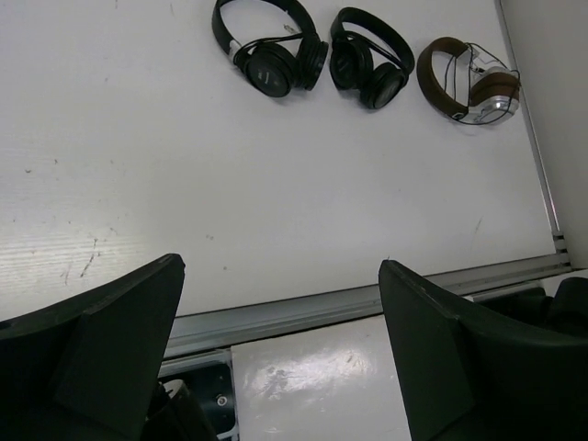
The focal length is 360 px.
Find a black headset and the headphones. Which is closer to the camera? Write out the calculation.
Black headset: at (378, 84), depth ~ 51.9 cm
Headphones: at (270, 68), depth ~ 43.9 cm
Depths: 43.9 < 51.9
Closer to the camera: headphones
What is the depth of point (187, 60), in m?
0.449
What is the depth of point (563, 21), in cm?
78.3
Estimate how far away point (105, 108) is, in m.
0.394
